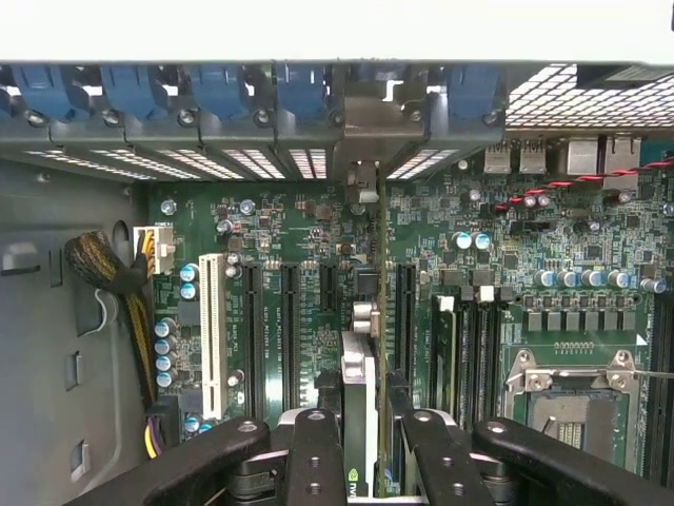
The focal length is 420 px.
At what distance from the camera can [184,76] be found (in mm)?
108

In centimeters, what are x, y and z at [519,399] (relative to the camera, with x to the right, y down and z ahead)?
(10.3, 7.9, 23.0)

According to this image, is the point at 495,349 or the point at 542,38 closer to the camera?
the point at 542,38

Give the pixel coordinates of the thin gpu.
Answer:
(359, 384)

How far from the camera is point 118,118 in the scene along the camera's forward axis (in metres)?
0.110

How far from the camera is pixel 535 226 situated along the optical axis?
0.713ft

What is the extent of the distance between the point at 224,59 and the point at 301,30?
1.4 centimetres

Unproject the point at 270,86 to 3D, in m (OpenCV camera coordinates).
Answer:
(-0.017, -0.044, 0.107)

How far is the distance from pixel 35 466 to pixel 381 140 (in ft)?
0.539

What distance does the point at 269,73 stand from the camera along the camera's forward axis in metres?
0.104

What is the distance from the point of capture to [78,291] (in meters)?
0.171

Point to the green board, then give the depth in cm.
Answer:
[526, 244], 22.5 cm

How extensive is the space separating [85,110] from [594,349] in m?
0.258

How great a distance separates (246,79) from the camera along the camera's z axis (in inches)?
4.13

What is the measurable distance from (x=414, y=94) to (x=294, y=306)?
13.9 cm

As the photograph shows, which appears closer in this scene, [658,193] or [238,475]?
[238,475]

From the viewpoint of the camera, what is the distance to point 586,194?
0.732ft

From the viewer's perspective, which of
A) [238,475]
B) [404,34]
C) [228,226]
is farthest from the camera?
[228,226]

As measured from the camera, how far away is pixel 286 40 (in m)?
0.070
